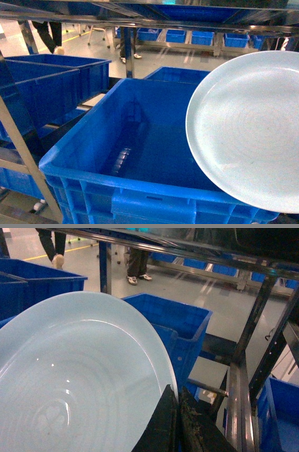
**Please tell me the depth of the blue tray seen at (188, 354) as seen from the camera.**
21.9 in

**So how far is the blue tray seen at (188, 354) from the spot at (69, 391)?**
17.2 in

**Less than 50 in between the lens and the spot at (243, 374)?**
yes

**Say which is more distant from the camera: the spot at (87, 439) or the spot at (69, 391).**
the spot at (69, 391)

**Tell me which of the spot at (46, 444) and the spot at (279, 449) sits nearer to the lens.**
the spot at (46, 444)

